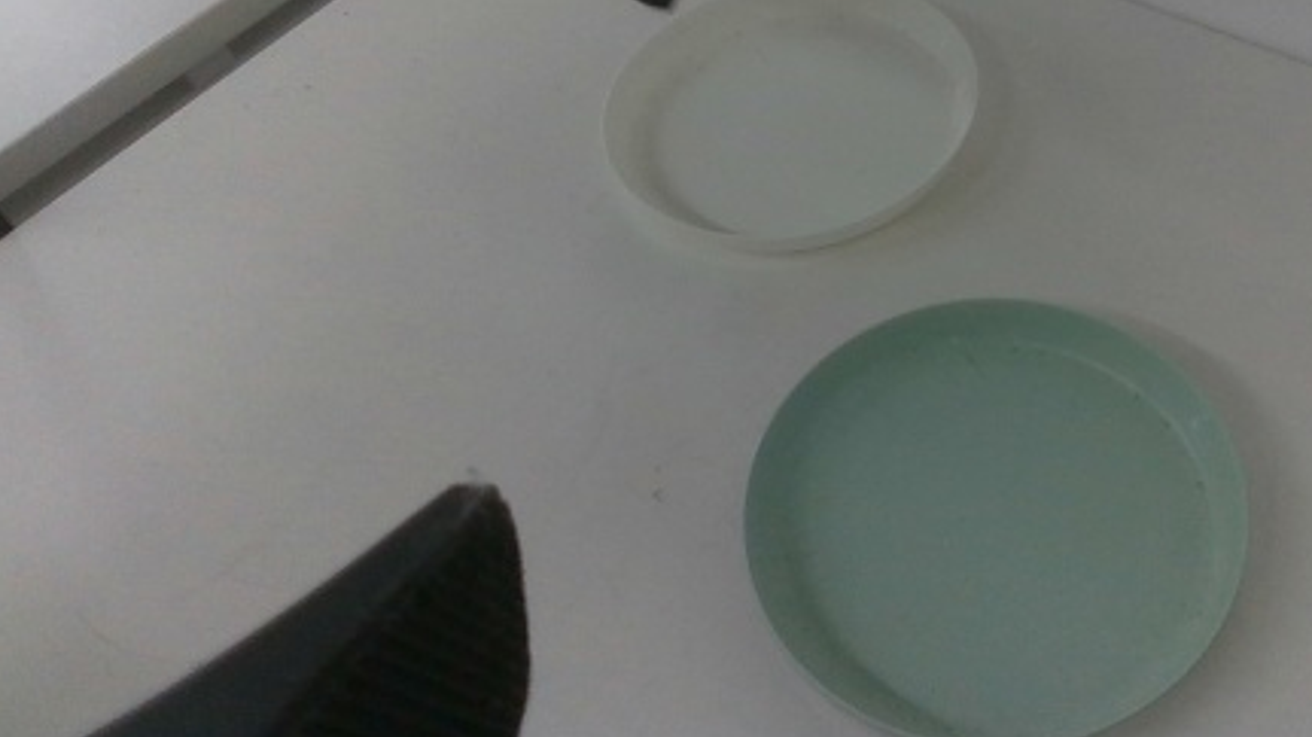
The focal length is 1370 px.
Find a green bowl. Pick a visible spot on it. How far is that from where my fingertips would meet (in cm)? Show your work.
Where the fingertips would meet: at (932, 603), depth ≈ 11.9 cm
Green bowl: at (996, 516), depth ≈ 52.5 cm
Ahead = object depth - fingertip depth = 52.5 - 11.9 = 40.6 cm
Right of the fingertips ≈ 5.0 cm
Down from the fingertips ≈ 7.6 cm
Straight-line distance = sqrt(ahead^2 + right^2 + down^2) = sqrt(40.6^2 + 5.0^2 + 7.6^2) = 41.6 cm
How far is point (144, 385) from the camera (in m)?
0.61
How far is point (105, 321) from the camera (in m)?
0.64
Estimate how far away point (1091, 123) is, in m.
0.67
